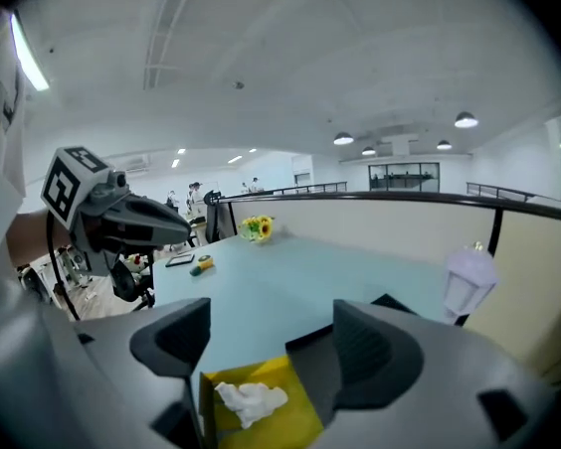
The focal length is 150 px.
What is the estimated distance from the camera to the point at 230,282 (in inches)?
21.38

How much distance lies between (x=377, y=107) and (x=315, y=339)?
5.555m

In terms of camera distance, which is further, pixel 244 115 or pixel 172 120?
pixel 244 115

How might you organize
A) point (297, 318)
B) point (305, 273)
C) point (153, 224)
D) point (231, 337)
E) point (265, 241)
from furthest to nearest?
point (265, 241)
point (305, 273)
point (297, 318)
point (231, 337)
point (153, 224)

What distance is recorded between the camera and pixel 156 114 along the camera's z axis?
6.167 feet

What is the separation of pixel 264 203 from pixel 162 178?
6885mm

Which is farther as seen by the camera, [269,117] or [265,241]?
[269,117]

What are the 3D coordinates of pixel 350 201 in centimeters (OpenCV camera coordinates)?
(33.5, -11.1, 68.1)

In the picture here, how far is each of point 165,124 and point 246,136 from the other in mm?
1822

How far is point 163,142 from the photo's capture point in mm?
2174

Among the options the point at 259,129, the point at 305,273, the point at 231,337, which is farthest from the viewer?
the point at 259,129

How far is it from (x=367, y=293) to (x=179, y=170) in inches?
304.52

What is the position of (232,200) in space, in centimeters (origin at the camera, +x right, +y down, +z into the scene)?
(-49.7, -25.3, 148.5)

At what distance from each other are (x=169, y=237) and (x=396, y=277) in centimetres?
64.9

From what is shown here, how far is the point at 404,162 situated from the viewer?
5412 mm

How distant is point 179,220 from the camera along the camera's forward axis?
182 millimetres

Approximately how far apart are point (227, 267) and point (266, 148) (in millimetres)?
3872

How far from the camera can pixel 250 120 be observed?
3164 mm

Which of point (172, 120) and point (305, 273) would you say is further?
point (172, 120)

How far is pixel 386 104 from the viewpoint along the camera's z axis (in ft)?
10.263

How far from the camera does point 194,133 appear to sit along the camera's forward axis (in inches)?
98.69

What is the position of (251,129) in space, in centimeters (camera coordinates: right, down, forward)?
(-69.7, -235.0, 328.1)

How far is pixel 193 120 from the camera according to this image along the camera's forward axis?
7.810 feet
